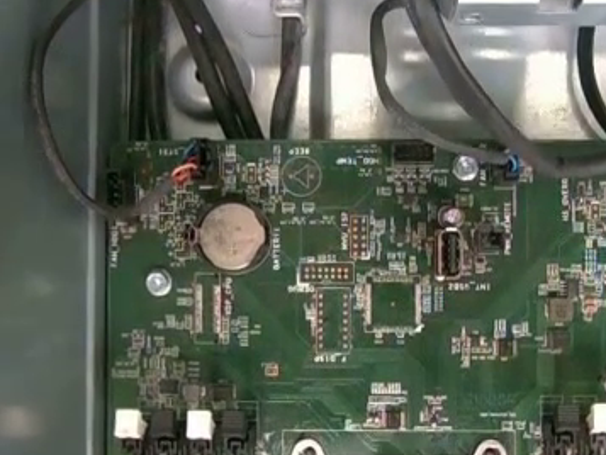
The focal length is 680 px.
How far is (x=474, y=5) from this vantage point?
12.8cm

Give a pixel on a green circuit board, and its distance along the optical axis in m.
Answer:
[394,309], 0.204 m

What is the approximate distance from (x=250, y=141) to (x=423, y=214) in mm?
58

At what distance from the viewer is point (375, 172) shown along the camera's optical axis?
0.682 feet

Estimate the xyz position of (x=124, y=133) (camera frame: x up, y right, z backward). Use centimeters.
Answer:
(3.0, -5.7, -22.7)

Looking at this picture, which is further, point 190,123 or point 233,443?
point 190,123

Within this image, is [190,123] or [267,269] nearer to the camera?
[267,269]

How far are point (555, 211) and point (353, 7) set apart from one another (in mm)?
94

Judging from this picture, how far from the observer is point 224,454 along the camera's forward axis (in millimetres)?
204

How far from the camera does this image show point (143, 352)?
8.34 inches

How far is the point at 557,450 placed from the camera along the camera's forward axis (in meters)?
0.19

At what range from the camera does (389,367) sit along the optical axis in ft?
0.67

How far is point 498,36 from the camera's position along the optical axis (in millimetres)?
220

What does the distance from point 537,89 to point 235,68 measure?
9.9 centimetres

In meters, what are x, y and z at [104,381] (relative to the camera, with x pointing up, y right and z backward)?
(-0.047, -0.061, -0.212)

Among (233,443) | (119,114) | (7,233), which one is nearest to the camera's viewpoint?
(7,233)

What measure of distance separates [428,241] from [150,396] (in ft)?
0.32

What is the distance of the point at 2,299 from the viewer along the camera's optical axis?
0.538 feet

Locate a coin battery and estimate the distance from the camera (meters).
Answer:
[233, 233], 0.205 meters
